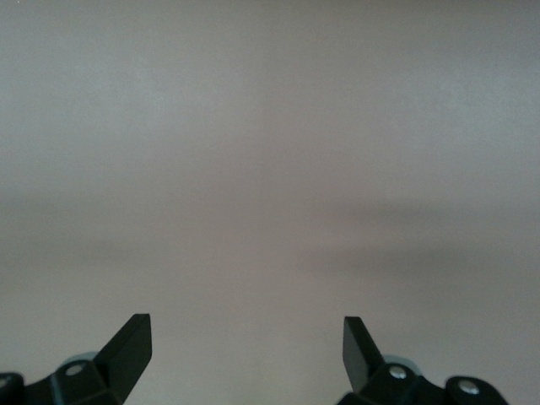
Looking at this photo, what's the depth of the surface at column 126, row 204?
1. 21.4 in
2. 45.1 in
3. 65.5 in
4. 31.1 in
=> 1. 21.4 in
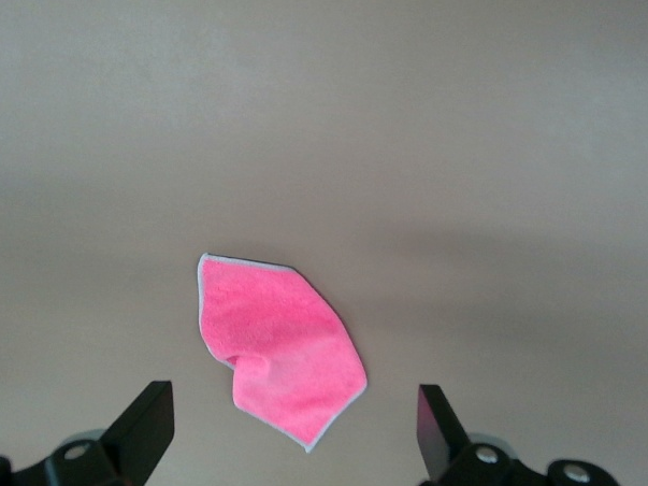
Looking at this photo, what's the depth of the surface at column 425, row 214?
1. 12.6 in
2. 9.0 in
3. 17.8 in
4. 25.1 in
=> 3. 17.8 in
